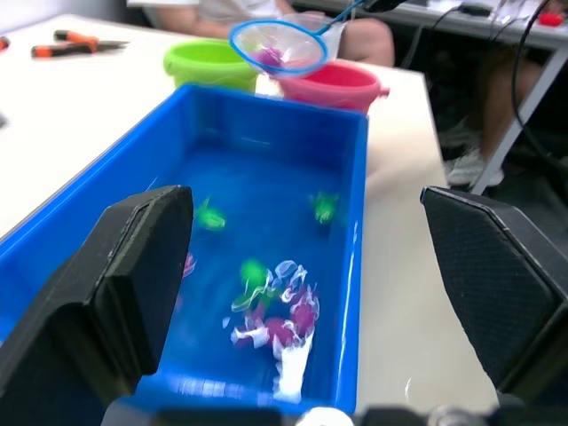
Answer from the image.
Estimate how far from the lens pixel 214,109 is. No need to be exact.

Estimated at 0.36 metres.

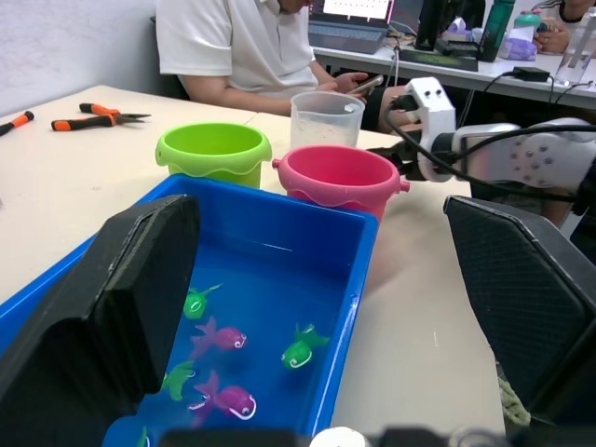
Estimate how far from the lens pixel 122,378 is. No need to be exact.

Estimated at 0.06 metres.

